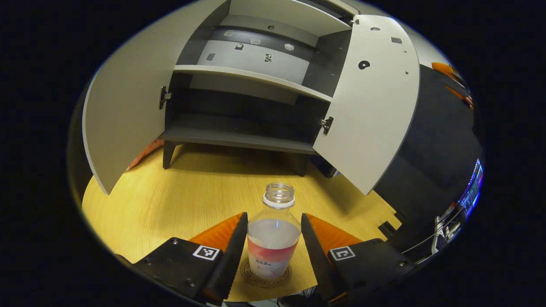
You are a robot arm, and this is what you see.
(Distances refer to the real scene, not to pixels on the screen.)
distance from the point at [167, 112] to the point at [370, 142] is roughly 494 millimeters
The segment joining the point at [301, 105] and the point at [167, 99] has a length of 505 millimeters.
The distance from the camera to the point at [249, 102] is 565 millimeters.
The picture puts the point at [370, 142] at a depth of 261 millimeters.
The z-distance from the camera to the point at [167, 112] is 266 millimeters.
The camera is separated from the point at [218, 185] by 349 millimeters.
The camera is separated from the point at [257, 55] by 454 millimeters.
